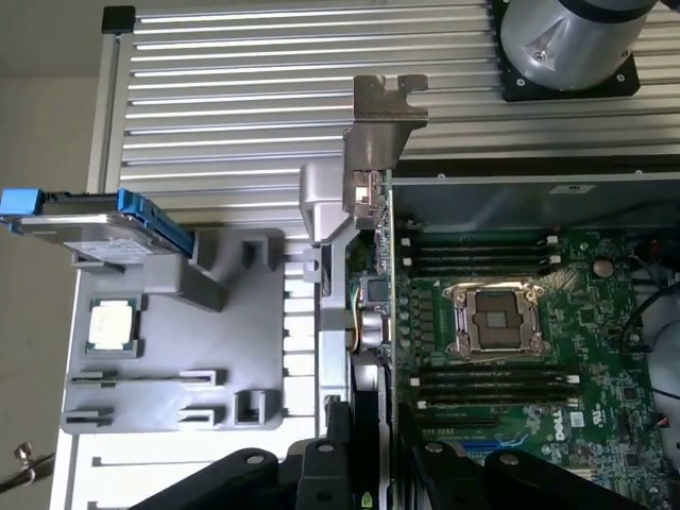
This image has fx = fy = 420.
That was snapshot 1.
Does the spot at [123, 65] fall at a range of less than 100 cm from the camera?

Yes

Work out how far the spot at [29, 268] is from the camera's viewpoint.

Roughly 133.2 cm

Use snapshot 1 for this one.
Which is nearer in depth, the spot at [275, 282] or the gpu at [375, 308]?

The gpu at [375, 308]

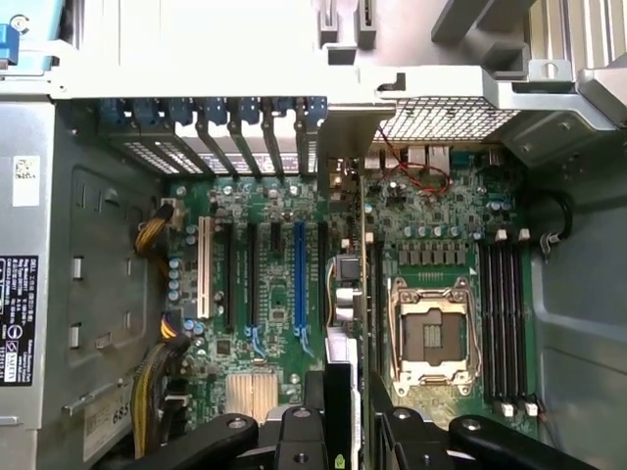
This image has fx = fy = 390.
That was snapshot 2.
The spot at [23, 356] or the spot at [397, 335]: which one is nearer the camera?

The spot at [23, 356]

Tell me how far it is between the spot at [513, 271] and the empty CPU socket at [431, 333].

Roughly 9.2 cm

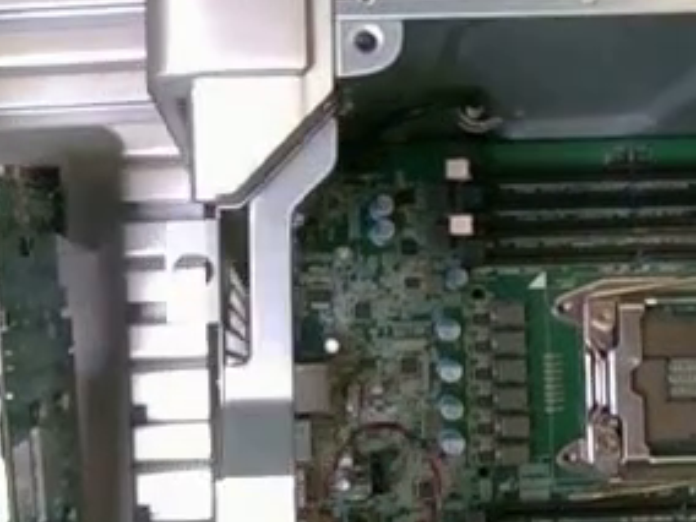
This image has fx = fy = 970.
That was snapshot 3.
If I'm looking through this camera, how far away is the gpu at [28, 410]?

Roughly 29.9 cm

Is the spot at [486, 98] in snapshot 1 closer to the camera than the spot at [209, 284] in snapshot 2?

No

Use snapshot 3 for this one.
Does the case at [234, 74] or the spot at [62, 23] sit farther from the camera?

The spot at [62, 23]

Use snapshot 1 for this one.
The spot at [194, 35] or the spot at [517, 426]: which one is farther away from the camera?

The spot at [194, 35]

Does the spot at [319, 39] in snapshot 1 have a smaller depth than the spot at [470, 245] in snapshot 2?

No

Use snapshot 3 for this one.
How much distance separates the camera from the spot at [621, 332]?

Roughly 35.7 cm

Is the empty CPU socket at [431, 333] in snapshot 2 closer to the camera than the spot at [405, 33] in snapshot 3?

No

